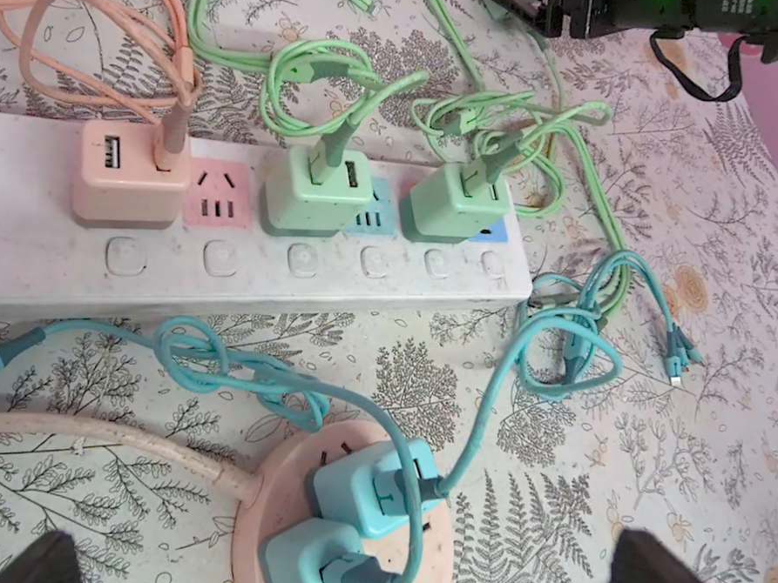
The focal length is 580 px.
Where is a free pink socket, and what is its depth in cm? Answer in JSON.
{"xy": [219, 200], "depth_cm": 28.2}
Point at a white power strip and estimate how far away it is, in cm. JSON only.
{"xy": [39, 265], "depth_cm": 23.5}
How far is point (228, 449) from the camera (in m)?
0.28
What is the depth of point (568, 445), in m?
0.38
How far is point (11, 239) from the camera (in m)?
0.23
